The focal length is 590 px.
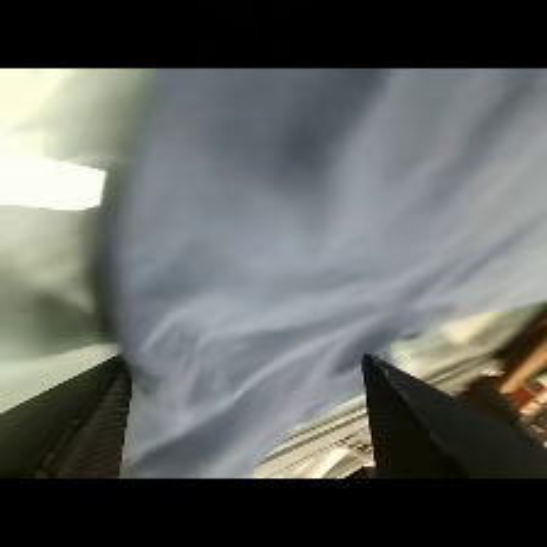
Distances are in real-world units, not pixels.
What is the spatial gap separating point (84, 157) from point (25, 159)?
1.2 centimetres

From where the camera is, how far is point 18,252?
0.438 feet

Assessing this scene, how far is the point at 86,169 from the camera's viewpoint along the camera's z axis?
5.03 inches

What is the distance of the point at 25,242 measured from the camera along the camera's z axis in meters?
0.13

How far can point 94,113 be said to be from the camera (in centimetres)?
11.9

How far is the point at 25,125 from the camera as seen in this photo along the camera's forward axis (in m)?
0.11

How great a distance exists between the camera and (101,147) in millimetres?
126

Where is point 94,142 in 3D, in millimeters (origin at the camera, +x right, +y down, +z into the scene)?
(-34, -30, 124)

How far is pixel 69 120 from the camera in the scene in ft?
0.38

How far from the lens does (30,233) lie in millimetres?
131

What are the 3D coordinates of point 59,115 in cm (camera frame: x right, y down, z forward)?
(-3.8, -3.3, 11.5)

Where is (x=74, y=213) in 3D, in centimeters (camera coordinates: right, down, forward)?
(-4.2, -1.6, 13.5)

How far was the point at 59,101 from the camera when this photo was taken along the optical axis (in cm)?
11.3
